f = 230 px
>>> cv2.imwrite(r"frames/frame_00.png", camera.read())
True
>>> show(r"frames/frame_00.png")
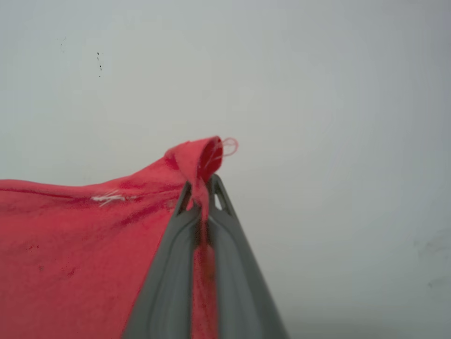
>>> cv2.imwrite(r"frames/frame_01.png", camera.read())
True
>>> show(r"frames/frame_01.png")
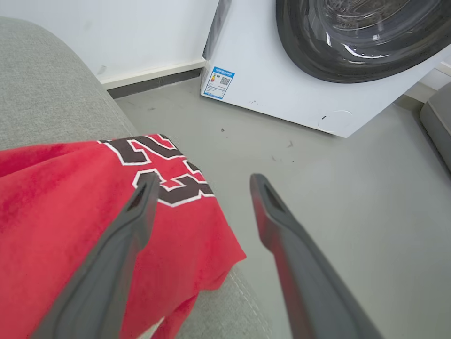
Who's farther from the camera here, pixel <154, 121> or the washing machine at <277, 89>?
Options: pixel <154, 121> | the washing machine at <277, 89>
the washing machine at <277, 89>
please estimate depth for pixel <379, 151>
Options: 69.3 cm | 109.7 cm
109.7 cm
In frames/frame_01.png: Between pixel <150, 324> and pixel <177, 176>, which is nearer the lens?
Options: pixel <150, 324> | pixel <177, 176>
pixel <150, 324>
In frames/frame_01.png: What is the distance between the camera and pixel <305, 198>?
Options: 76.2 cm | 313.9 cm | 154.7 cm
76.2 cm
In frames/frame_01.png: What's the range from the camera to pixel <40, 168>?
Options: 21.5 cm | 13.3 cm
13.3 cm
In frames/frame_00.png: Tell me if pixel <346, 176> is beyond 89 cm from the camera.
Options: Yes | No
No
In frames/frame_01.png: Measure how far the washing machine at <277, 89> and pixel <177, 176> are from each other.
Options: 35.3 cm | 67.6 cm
67.6 cm
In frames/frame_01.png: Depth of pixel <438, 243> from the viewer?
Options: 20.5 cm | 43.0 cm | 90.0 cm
90.0 cm
